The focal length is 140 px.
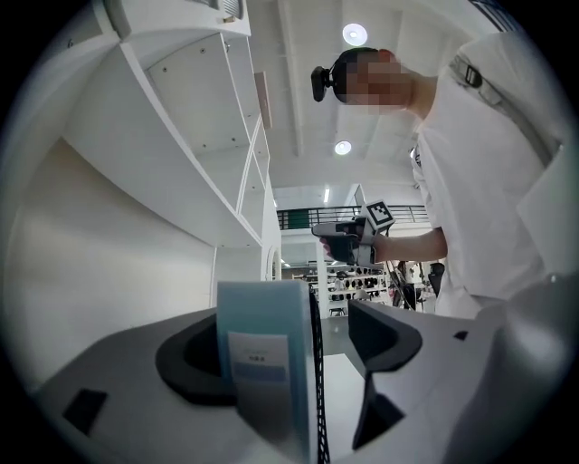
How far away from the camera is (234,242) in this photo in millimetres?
566

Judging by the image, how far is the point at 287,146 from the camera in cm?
455.4

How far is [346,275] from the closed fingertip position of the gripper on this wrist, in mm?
4439

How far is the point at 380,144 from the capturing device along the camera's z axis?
3952 mm

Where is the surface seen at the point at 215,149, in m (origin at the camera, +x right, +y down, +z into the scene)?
(-0.299, -0.331, 0.449)

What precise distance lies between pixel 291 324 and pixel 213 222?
0.409 m

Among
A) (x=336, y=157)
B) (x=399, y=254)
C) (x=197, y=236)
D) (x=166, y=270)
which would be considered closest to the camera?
(x=399, y=254)

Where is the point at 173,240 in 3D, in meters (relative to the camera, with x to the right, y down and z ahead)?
(-0.398, 0.023, 0.375)

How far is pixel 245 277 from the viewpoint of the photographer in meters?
0.582

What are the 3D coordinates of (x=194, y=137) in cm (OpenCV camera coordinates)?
(-37.1, -36.7, 39.0)

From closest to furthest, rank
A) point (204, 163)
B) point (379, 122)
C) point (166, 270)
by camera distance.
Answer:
1. point (166, 270)
2. point (204, 163)
3. point (379, 122)

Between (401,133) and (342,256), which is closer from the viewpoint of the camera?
(342,256)

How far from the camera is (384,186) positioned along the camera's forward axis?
4.728 m

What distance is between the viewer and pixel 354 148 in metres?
4.361

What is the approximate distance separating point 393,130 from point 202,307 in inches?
240.93

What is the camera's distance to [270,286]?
0.246ft

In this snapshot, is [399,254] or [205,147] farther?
[205,147]

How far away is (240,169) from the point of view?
0.406m

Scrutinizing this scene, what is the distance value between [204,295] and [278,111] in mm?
4964

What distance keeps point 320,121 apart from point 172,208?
195.61 inches

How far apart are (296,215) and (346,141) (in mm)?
3201

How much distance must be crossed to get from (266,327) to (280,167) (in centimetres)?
590.1

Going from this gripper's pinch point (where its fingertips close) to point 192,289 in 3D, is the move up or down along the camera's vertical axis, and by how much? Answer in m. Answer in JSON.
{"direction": "down", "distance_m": 0.169}

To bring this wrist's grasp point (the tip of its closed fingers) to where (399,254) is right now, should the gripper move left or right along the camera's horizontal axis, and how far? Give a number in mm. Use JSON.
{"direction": "right", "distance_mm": 254}

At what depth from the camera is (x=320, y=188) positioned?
5582 millimetres

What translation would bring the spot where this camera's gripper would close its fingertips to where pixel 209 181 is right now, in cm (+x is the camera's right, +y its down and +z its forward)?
(-16.3, -15.2, 11.7)

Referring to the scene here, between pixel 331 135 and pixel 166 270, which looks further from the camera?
pixel 331 135
